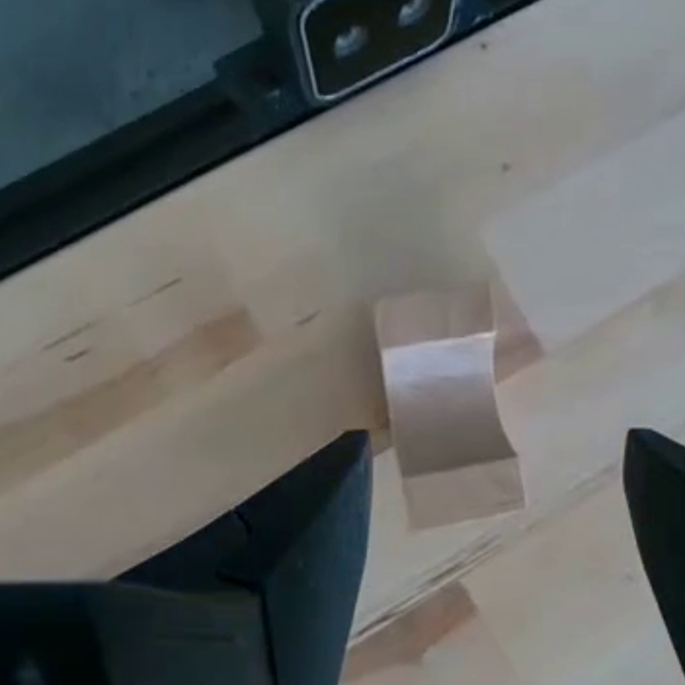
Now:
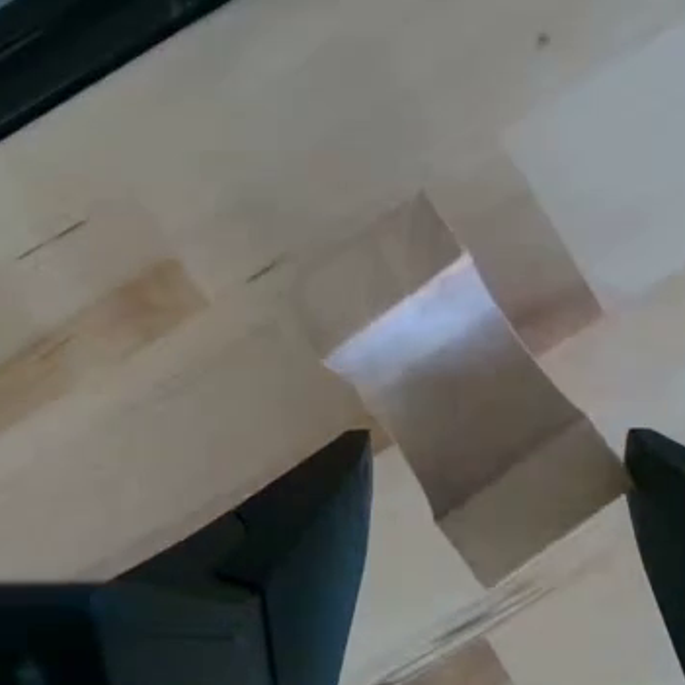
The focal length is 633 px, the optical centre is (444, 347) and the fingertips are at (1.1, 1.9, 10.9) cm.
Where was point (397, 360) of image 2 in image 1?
[417, 379]
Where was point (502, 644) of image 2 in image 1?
[473, 586]
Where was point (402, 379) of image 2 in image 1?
[413, 394]
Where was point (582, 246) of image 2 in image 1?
[532, 307]
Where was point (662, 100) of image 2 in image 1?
[585, 211]
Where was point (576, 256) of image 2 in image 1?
[527, 314]
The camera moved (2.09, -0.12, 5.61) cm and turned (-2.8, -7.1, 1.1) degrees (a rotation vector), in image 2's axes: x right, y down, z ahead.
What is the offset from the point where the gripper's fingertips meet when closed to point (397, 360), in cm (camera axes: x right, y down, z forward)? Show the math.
In image 1: (417, 379)
Lens distortion: small
Corrected for the turn = (417, 379) rotated by (2.8, 7.1, -1.1) degrees = (496, 348)
Parallax in x = 496 − 397 = 99 px
Pixels from centre = 496 − 444 = 52 px
Depth = (focal length × move right − pixels from centre × move ahead) ÷ parallax = (633 × 2.09 − 52 × 5.61) ÷ 99 = (1322.97 − 291.72) ÷ 99 = 1031.25 ÷ 99 = 10.4 cm
Right of the camera = (x − centre x) × depth ÷ focal length = (397 − 444) × 10.4 ÷ 633 = -0.8 cm
Down from the camera = (y − centre y) × depth ÷ focal length = (360 − 347) × 10.4 ÷ 633 = 0.2 cm
From the fingertips = (right, down, depth) − fingertips = (-0.8, 0.2, 10.4) − (1.1, 1.9, 10.9) = (-1.9, -1.7, -0.5) cm
Would closing now pinch that exact spot? maybe
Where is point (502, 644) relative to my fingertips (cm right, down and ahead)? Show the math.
In image 1: (473, 586)
Lens distortion: small
Corrected for the turn = (473, 586) rotated by (2.8, 7.1, -1.1) degrees = (556, 553)
Parallax in y = 553 − 644 = -91 px
Pixels from centre = 553 − 347 = 206 px
Depth = (focal length × move down − pixels from centre × move ahead) ÷ parallax = (633 × (-0.12) − 206 × 5.61) ÷ (-91) = (-75.96 − 1155.66) ÷ (-91) = -1231.62 ÷ (-91) = 13.5 cm
Right of the camera = (x − centre x) × depth ÷ focal length = (502 − 444) × 13.5 ÷ 633 = 1.2 cm
Down from the camera = (y − centre y) × depth ÷ focal length = (644 − 347) × 13.5 ÷ 633 = 6.3 cm
From the fingertips = (right, down, depth) − fingertips = (1.2, 6.3, 13.5) − (1.1, 1.9, 10.9) = (0.1, 4.4, 2.6) cm
Would closing now pinch that exact spot? no
